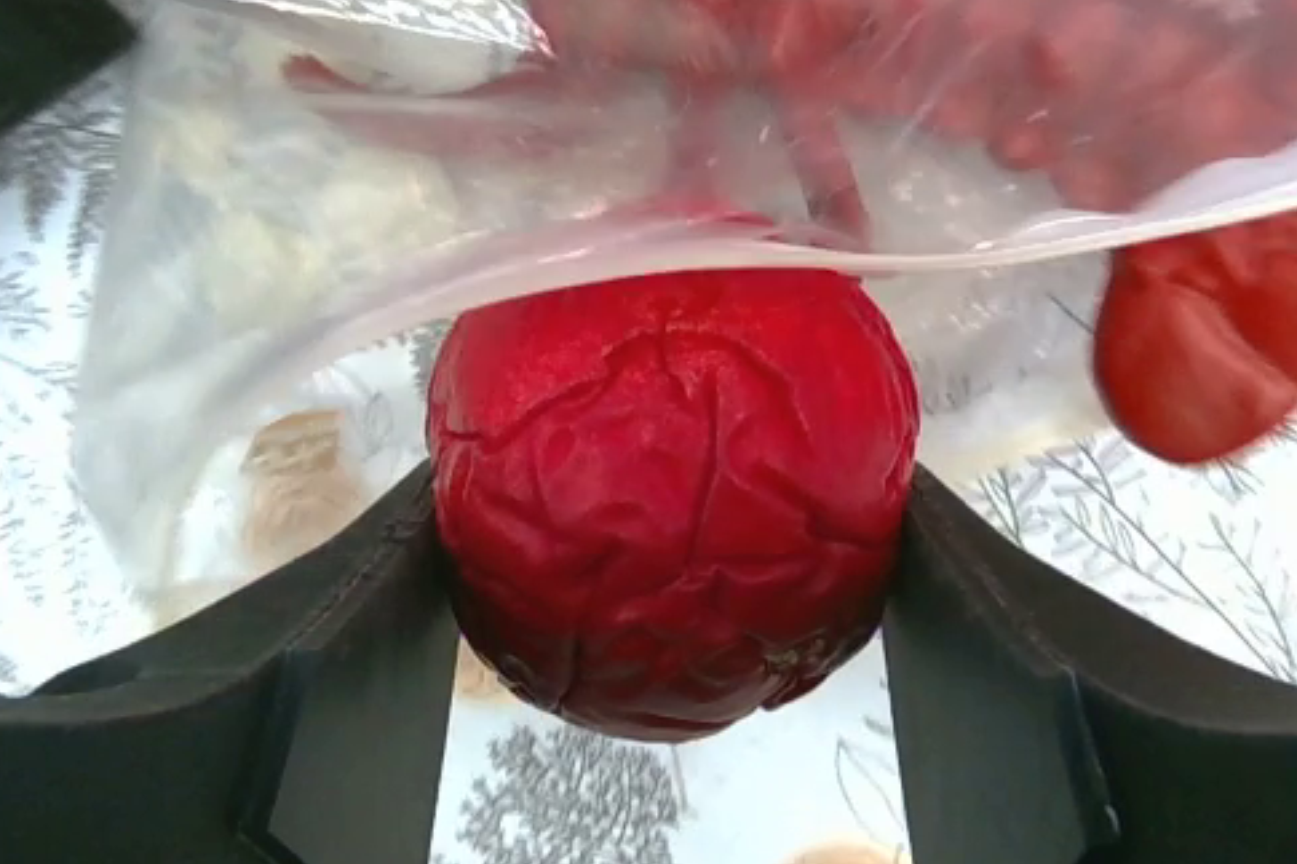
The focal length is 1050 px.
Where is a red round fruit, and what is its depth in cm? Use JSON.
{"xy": [672, 453], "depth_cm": 10.7}
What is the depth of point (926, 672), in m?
0.112
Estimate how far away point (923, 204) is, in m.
0.188
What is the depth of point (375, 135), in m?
0.206
